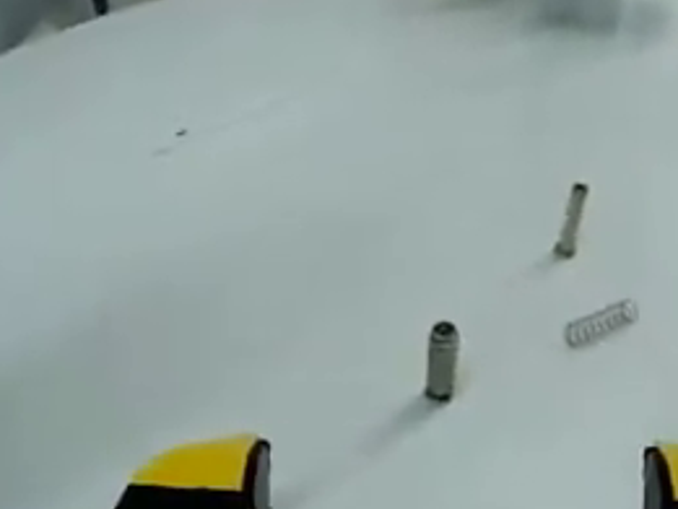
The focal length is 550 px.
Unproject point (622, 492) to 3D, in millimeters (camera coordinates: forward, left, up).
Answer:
(241, -139, -129)

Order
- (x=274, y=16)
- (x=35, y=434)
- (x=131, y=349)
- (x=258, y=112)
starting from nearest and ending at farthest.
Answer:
(x=35, y=434) < (x=131, y=349) < (x=258, y=112) < (x=274, y=16)

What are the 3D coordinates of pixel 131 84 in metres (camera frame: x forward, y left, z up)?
(0.675, 0.287, 0.214)

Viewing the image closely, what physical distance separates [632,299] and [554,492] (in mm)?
156

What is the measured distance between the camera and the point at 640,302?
33.5 centimetres

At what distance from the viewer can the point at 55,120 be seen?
61.8 centimetres

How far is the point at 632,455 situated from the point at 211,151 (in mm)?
441

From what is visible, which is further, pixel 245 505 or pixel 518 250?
pixel 518 250

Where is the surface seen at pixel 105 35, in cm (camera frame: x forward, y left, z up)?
(86.7, 43.7, 36.8)

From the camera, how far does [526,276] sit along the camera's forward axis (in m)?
0.366

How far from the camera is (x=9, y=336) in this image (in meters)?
0.359

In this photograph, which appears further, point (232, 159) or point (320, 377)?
point (232, 159)

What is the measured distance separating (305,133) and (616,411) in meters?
0.384

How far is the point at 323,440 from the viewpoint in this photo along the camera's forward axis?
0.951ft

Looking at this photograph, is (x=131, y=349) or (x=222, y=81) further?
(x=222, y=81)

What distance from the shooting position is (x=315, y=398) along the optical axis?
311mm

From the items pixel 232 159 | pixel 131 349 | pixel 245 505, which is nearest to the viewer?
pixel 245 505

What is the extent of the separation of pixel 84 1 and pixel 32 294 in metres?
1.077

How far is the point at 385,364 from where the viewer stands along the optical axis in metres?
0.325

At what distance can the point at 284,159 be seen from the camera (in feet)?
1.650

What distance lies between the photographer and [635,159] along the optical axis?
46.5cm

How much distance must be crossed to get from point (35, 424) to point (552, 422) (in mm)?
315
